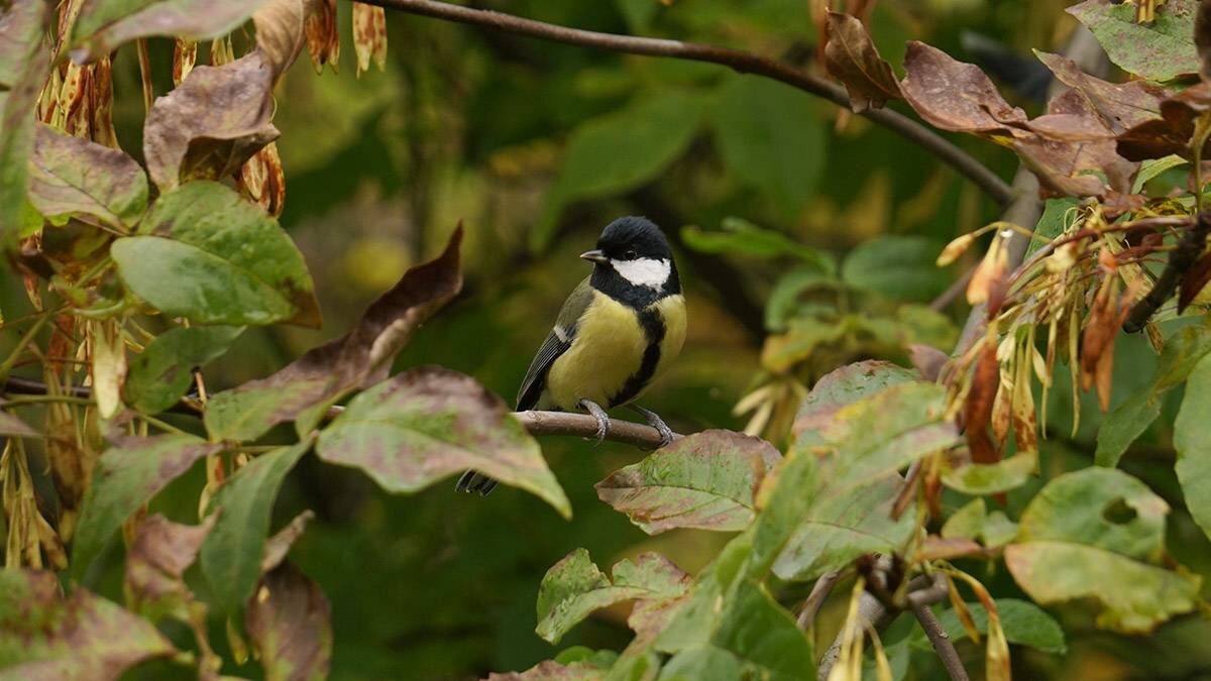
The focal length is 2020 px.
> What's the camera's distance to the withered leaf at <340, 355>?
approximately 768mm
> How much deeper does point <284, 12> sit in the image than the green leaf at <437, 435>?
approximately 157mm
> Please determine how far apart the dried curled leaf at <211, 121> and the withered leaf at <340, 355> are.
approximately 121mm
